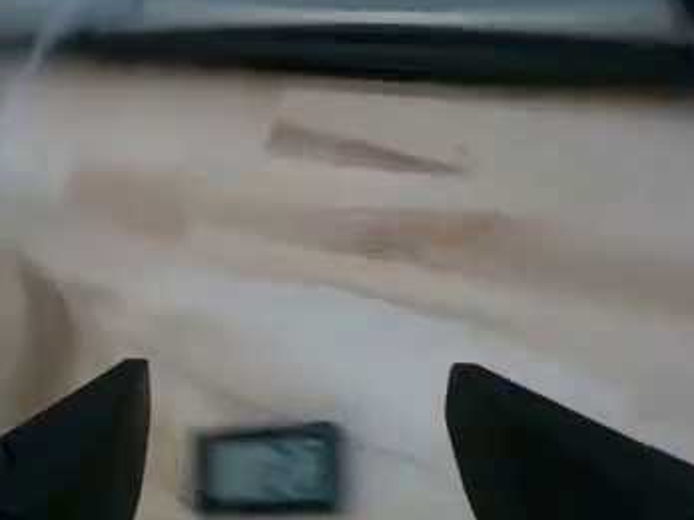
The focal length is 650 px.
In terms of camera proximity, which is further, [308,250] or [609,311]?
[308,250]

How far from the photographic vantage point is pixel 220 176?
0.34 metres

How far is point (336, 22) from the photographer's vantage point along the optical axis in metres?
0.36

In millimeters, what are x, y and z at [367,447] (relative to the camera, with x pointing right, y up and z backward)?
(8, -77, -268)

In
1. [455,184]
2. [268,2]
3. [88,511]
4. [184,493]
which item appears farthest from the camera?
[268,2]

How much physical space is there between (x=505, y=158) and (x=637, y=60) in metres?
0.07

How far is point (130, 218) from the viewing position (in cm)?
34.4

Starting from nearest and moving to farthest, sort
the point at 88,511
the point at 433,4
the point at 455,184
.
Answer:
the point at 88,511
the point at 455,184
the point at 433,4

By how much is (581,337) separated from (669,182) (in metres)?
0.08

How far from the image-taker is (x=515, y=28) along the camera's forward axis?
0.33 metres

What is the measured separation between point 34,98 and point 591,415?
36.8cm

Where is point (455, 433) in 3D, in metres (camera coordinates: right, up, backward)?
(0.017, -0.027, -0.106)

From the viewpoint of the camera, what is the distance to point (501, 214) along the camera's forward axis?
0.30m

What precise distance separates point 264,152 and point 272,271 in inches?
2.81

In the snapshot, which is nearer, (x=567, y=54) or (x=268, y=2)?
(x=567, y=54)

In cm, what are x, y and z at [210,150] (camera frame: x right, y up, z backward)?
(-7.6, 6.1, -35.3)

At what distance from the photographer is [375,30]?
0.35 m

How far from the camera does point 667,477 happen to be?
2.84 inches

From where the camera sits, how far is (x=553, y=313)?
0.28 metres

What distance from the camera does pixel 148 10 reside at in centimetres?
39.6

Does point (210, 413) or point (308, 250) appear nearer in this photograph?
point (210, 413)

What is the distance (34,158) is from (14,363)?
0.515 ft

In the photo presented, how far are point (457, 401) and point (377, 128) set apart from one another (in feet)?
0.81
